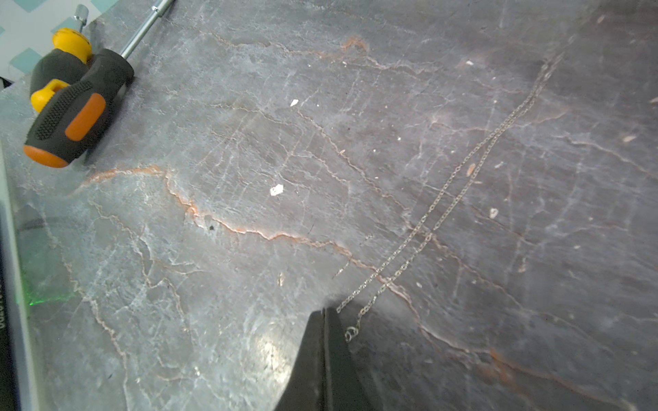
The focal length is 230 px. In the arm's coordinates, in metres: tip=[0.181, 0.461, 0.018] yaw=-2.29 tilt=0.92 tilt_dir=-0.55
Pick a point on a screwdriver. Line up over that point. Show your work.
Screwdriver: at (74, 113)
Where the gripper would land: (329, 329)
Error right in the image ≈ -0.182 m
Error up in the image ≈ 0.128 m
Image right, in the arm's axes = (cos(yaw), sin(yaw)) = (cos(-2.29), sin(-2.29)) = (-0.659, -0.752)
Image up, in the arm's axes = (-sin(yaw), cos(yaw)) = (0.752, -0.659)
Move = error right × image right + error up × image up = -0.182 × (-0.659, -0.752) + 0.128 × (0.752, -0.659) = (0.216, 0.053) m
Target = tip + move = (0.181, 0.461) + (0.216, 0.053) = (0.397, 0.514) m
Length of the move = √(0.216² + 0.053²) = 0.222 m
Already lined up (within 0.02 m)? 0.222 ≥ 0.02, so no
